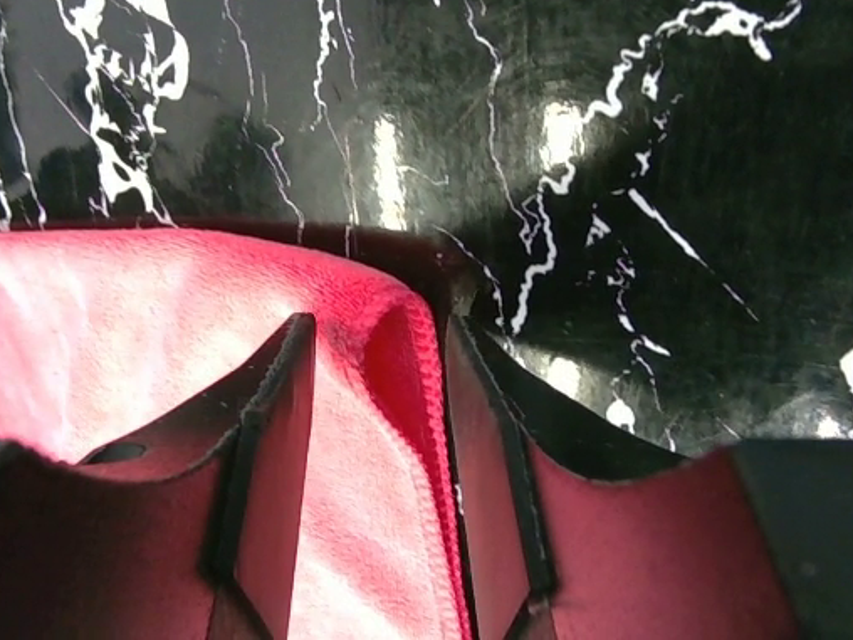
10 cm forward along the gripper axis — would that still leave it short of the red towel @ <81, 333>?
no
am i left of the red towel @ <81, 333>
no
